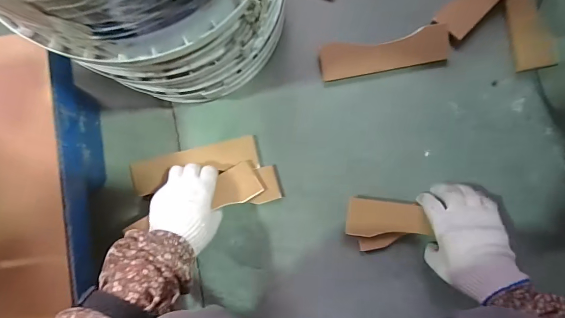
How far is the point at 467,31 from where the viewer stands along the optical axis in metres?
0.525

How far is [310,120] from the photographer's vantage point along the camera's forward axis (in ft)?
1.808

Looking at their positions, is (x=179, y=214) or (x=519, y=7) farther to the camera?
(x=519, y=7)

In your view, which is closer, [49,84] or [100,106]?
[49,84]

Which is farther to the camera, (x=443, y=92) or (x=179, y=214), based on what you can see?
(x=443, y=92)

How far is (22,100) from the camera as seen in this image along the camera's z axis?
41.0 cm

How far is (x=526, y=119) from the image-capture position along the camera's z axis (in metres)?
0.532

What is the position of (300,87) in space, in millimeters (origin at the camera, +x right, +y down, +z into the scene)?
(28, -111, 544)

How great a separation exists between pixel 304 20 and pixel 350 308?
17.72 inches

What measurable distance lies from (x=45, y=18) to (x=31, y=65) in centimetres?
20.7

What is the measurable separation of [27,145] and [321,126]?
38.9 centimetres

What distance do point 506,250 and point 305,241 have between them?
26.9 centimetres

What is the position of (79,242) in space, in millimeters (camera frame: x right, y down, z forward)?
(-248, 102, 428)

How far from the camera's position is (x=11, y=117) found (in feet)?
1.350

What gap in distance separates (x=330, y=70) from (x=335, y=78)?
14 mm

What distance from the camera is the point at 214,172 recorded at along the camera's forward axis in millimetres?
504

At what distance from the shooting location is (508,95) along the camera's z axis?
54.3 cm

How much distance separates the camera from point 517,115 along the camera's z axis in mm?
536

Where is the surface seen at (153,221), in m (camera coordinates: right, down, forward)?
(-0.166, 0.080, 0.454)

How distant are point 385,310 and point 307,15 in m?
0.467

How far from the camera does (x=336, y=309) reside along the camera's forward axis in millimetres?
539
